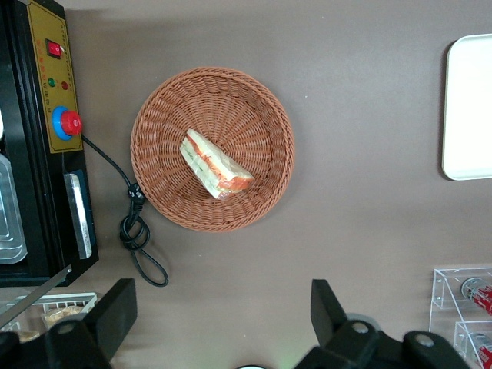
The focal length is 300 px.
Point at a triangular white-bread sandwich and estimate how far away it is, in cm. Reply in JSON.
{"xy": [219, 173], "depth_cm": 47.6}
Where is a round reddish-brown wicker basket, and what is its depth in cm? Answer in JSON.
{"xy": [221, 103], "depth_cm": 55.3}
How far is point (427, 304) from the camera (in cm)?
64.6
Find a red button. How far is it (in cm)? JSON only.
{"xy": [71, 119], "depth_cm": 50.0}
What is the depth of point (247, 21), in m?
0.543
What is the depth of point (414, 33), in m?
0.545
